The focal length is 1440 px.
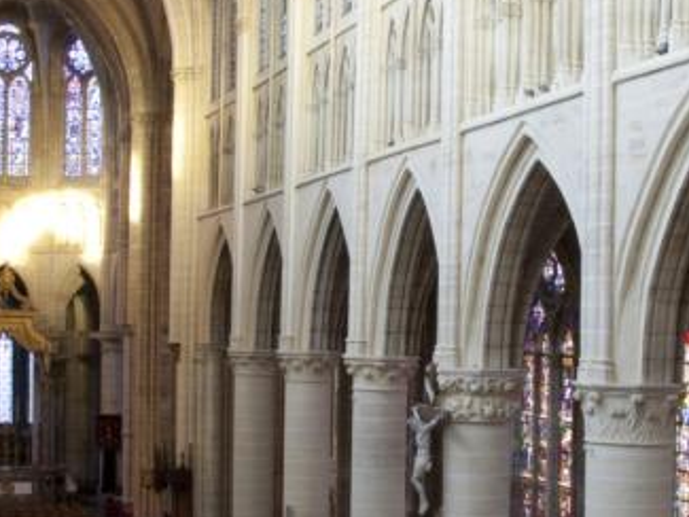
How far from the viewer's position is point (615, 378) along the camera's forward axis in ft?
55.2

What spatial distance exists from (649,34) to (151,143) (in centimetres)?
3158

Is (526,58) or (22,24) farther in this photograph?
(22,24)

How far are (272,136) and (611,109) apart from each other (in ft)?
53.1

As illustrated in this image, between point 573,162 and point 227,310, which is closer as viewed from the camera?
point 573,162

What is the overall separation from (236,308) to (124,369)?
16.4m

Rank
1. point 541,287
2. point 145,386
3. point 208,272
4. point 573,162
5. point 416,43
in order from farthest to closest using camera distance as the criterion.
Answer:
point 145,386 → point 208,272 → point 541,287 → point 416,43 → point 573,162

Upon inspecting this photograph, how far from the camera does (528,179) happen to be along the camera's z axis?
19697mm

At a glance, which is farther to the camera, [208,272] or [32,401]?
[32,401]

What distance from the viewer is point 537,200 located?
788 inches

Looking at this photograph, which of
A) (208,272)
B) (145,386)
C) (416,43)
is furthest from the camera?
(145,386)

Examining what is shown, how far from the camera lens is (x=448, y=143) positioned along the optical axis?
2163 cm

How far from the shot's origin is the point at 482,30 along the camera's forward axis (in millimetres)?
21080

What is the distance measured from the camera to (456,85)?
21392mm

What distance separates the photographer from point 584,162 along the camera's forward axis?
1744 centimetres

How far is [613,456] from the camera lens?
55.4ft

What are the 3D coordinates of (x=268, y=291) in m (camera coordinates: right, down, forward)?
(-1.74, 0.76, 33.08)

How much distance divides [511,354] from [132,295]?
28118 mm

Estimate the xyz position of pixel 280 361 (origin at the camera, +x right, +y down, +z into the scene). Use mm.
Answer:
(-1274, 2067, 29015)

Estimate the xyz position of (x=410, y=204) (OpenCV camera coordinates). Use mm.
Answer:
(1090, -893, 23916)

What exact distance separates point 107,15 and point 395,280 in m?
25.0

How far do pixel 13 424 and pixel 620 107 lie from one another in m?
42.3

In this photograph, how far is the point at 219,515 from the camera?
122 feet
